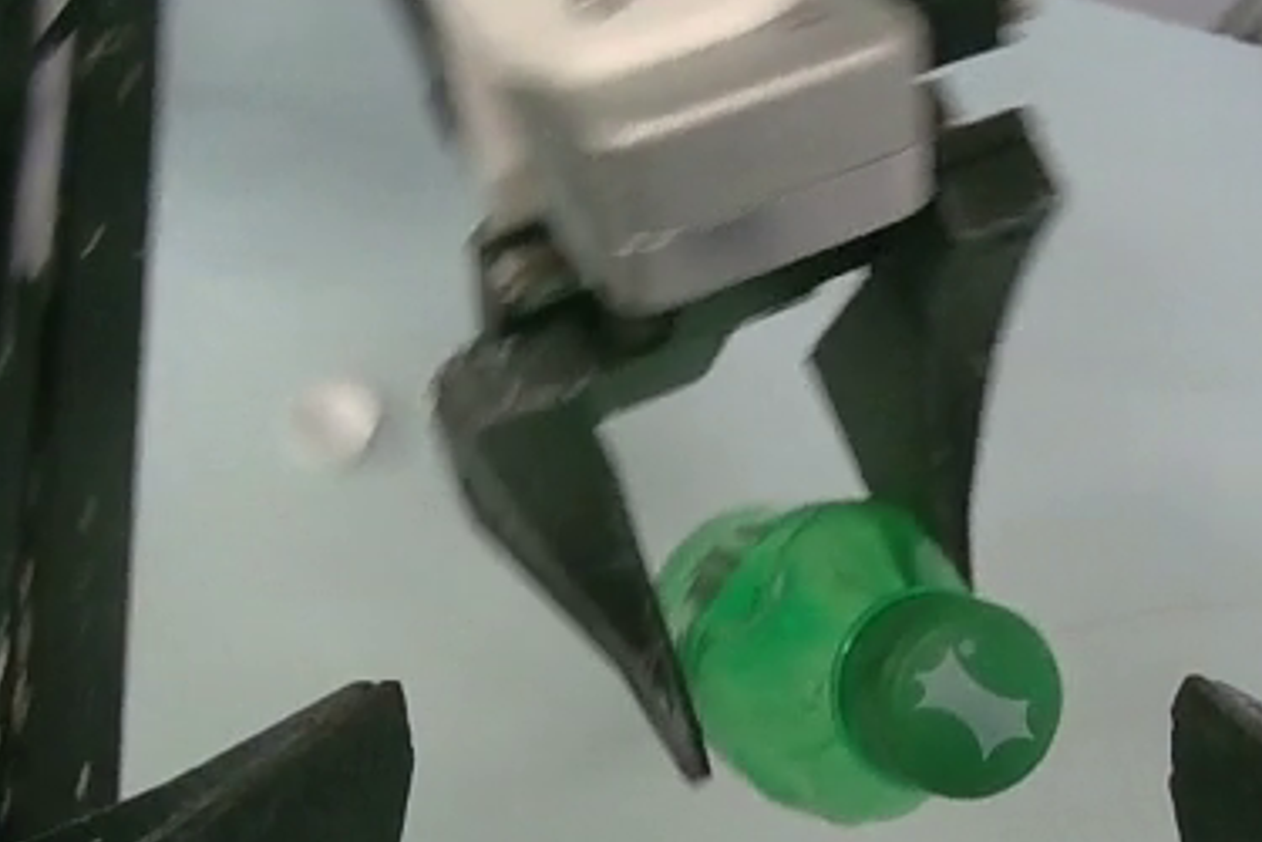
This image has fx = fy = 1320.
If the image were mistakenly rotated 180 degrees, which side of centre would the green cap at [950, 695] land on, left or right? left
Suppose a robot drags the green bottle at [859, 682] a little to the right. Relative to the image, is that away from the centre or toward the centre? away from the centre
